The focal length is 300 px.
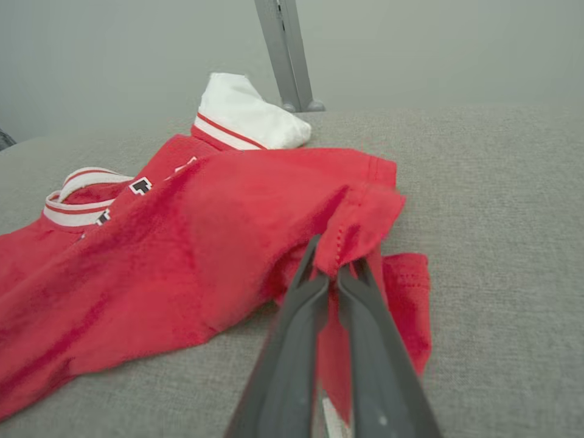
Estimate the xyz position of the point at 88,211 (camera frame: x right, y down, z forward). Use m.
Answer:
(-0.160, -0.006, 0.251)

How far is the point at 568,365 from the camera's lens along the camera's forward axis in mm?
118

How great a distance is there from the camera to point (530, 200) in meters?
0.181

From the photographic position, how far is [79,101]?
83.7 cm

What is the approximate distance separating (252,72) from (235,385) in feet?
2.064

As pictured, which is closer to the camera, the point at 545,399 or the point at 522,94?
the point at 545,399

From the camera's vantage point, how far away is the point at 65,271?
0.594 ft

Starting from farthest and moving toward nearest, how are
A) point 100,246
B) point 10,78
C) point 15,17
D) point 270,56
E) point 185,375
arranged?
point 10,78 > point 15,17 > point 270,56 > point 100,246 > point 185,375

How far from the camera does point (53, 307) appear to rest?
17.7 cm

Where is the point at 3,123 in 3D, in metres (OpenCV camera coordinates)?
(-0.913, -0.302, 0.997)

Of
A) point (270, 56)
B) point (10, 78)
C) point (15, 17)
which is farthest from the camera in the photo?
point (10, 78)

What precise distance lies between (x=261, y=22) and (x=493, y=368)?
0.636m

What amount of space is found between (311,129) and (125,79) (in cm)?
67.2

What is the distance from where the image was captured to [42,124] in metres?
0.947

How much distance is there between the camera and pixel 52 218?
0.870 ft

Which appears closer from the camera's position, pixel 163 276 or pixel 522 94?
pixel 163 276

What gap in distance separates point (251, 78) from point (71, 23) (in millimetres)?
417

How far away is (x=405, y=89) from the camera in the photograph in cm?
56.7

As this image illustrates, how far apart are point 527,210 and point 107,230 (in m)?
0.260

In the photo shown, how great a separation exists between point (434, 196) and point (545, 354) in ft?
0.365

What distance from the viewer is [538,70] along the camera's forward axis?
1.541 ft

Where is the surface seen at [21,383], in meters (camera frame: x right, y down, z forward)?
(-0.143, 0.087, 0.165)

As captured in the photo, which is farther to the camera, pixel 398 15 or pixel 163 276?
pixel 398 15
